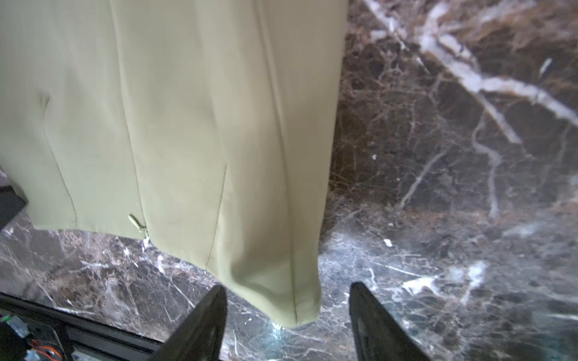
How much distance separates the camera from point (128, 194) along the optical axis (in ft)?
0.548

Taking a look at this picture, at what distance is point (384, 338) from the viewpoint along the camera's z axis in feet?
0.205

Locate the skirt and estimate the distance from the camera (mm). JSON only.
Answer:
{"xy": [187, 124], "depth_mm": 121}

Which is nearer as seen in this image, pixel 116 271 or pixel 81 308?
pixel 116 271

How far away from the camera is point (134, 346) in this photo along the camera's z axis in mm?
240

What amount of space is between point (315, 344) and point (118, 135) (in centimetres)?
20.6

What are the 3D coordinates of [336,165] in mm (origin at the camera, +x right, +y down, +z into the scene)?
(28, -7, 120)

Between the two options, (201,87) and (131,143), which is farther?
(131,143)

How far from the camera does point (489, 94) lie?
0.092 m

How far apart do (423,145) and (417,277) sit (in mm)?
74

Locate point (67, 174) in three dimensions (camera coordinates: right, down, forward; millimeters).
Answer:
(-203, -4, 185)

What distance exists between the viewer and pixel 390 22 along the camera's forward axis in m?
0.096

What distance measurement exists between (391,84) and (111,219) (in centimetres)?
24.8

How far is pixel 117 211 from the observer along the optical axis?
18.0 centimetres

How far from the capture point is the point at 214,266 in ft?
0.524

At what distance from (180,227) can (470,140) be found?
190 millimetres

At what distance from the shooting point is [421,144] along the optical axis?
10.4cm

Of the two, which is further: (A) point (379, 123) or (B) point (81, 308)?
(B) point (81, 308)
